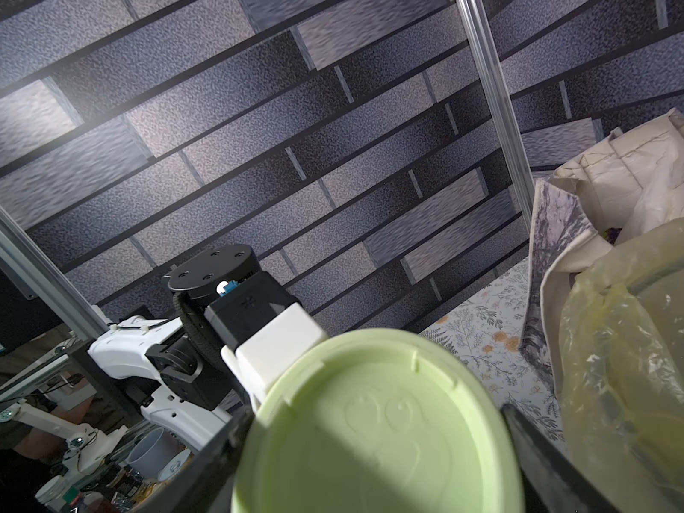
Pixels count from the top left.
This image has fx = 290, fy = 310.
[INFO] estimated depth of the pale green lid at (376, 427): 3 inches
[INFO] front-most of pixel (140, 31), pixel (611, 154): Pixel (611, 154)
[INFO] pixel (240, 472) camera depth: 3 inches
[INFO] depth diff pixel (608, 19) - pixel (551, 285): 4 inches
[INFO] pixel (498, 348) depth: 22 inches
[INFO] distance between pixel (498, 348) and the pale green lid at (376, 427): 23 inches
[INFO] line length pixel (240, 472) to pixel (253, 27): 27 inches
